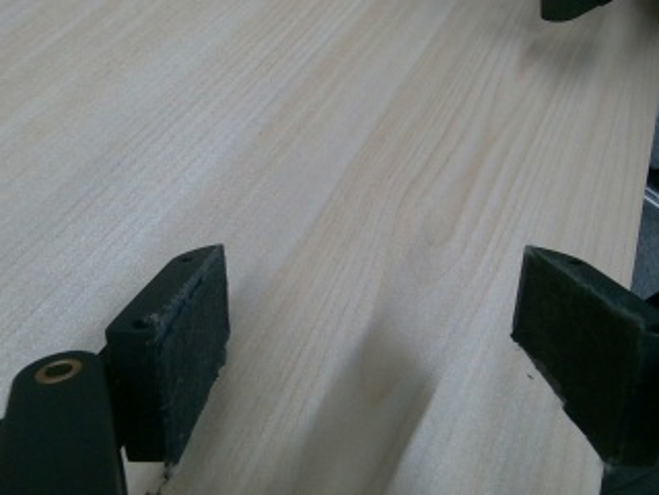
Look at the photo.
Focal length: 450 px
Where along the depth axis is point 71,281, counting from the camera? A rough figure will do. Write numbers in words.
Answer:
Eleven centimetres.
Does the camera see point 594,213 at a greater distance than point 219,196?
Answer:
Yes.
Point 219,196 and point 143,444: distance? A rough figure will do. Write numbers in words.
Answer:
Seven centimetres.
What's the range from the camera to point 266,135? A rough figure will do. Write numbers in words.
Answer:
Fourteen centimetres.
